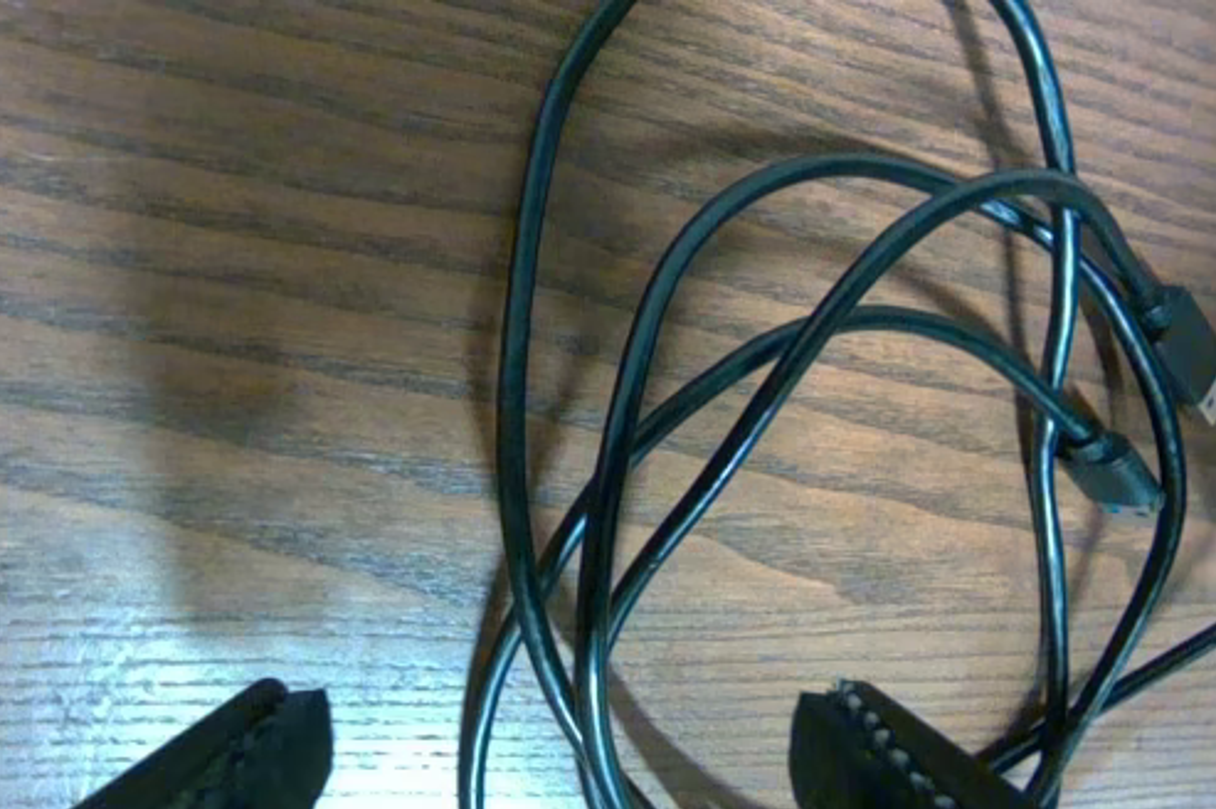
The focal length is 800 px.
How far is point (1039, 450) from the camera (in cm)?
17.6
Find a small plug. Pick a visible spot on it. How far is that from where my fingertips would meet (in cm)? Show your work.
Where the fingertips would meet: at (557, 728), depth ≈ 9.5 cm
Small plug: at (1106, 467), depth ≈ 17.2 cm
Forward = object depth − fingertip depth = 17.2 − 9.5 = 7.7 cm
Right of the fingertips ≈ 11.8 cm
Down from the fingertips ≈ -2.9 cm
Total distance = √(forward² + right² + down²) = √(7.7² + 11.8² + (-2.9)²) = 14.4 cm
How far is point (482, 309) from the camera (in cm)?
14.0
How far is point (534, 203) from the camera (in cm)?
13.6
